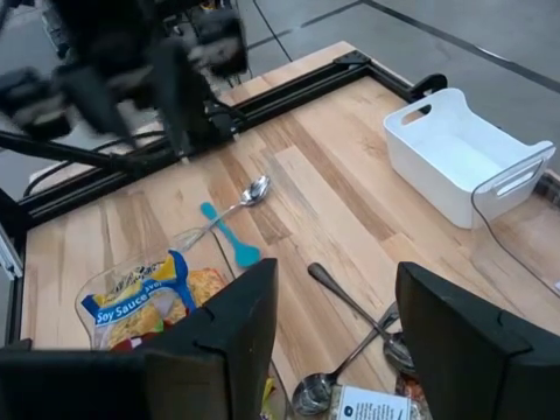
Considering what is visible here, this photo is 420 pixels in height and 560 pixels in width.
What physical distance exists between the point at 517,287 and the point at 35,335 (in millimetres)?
633

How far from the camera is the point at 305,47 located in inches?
113.95

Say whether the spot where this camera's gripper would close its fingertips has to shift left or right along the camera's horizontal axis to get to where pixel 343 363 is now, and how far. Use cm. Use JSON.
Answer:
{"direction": "right", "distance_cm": 5.3}

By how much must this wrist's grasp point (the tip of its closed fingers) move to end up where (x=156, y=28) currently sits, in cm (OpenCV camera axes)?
(-10.9, -15.4, 18.1)

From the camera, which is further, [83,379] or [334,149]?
[334,149]

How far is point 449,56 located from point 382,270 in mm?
2388

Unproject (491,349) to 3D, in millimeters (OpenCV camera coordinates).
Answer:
(34, 23, 59)

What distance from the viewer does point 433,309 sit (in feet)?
0.258

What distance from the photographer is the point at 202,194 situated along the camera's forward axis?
2.177ft

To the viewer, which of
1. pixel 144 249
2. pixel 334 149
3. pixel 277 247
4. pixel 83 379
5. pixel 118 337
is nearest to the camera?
pixel 83 379

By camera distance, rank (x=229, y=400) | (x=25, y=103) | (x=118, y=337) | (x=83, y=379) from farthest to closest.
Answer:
(x=118, y=337)
(x=25, y=103)
(x=229, y=400)
(x=83, y=379)

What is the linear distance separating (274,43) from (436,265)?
2.869 m

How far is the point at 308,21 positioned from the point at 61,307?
3167 mm

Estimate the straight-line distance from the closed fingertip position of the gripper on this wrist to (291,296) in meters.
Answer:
0.392

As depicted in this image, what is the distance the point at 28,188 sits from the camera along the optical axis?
77.7cm

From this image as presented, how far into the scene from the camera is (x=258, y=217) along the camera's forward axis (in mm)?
595

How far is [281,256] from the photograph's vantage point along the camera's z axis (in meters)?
0.535

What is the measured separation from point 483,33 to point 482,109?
0.877m

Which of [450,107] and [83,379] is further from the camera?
[450,107]

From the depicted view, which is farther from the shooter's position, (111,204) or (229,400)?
(111,204)

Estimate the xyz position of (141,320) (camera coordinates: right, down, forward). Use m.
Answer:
(-0.135, 0.108, 0.380)

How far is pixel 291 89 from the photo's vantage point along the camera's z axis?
0.795 m

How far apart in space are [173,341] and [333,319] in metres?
0.415

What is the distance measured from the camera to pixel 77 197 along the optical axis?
711 mm

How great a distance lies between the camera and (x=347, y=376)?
40.7 centimetres

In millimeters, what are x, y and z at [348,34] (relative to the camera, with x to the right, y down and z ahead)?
(528, -1350, 2889)

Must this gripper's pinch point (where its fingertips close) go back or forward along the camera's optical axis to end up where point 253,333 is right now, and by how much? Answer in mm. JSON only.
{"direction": "back", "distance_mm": 31}
